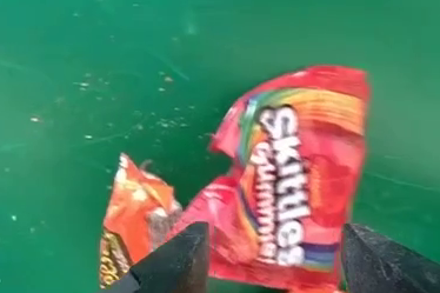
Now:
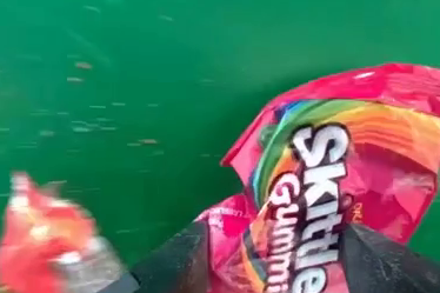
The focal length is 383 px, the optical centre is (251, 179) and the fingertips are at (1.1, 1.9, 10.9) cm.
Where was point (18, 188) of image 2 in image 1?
[122, 166]
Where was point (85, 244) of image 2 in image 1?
[168, 204]
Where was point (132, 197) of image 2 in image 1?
[195, 175]
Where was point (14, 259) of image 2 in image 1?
[119, 214]
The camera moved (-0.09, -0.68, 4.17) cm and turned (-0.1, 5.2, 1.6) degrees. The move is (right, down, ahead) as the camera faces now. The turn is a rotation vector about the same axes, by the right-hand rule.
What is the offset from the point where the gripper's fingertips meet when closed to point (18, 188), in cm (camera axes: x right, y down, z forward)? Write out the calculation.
Same point in image 1: (122, 166)
Lens distortion: small
Without the rotation = (122, 166) rotated by (0.1, -5.2, -1.6) degrees = (82, 169)
Disparity in x = 82 - 18 = 64 px
Pixels from centre = 82 - 251 = -169 px
Depth = (focal length * move right - pixels from centre * move ahead) / disparity = (383 * (-0.09) - (-169) * 4.17) / 64 = (-34.47 - (-704.73)) / 64 = 670.26 / 64 = 10.5 cm
Right of the camera = (x - centre x) * depth / focal length = (18 - 251) * 10.5 / 383 = -6.4 cm
Down from the camera = (y - centre y) * depth / focal length = (188 - 179) * 10.5 / 383 = 0.2 cm
Offset = (right, down, depth) - fingertips = (-6.4, 0.2, 10.5) - (1.1, 1.9, 10.9) = (-7.5, -1.7, -0.4) cm
Is that point where the fingertips would close? no
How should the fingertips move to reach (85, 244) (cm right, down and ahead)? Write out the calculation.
Same point in image 1: (168, 204)
Lens distortion: small
Without the rotation = (168, 204) rotated by (0.1, -5.2, -1.6) degrees = (132, 207)
Disparity in x = 132 - 85 = 47 px
Pixels from centre = 132 - 251 = -119 px
Depth = (focal length * move right - pixels from centre * move ahead) / disparity = (383 * (-0.09) - (-119) * 4.17) / 47 = (-34.47 - (-496.23)) / 47 = 461.76 / 47 = 9.8 cm
Right of the camera = (x - centre x) * depth / focal length = (85 - 251) * 9.8 / 383 = -4.2 cm
Down from the camera = (y - centre y) * depth / focal length = (244 - 179) * 9.8 / 383 = 1.7 cm
Offset = (right, down, depth) - fingertips = (-4.2, 1.7, 9.8) - (1.1, 1.9, 10.9) = (-5.3, -0.2, -1.1) cm
Is that point where the fingertips would close? no
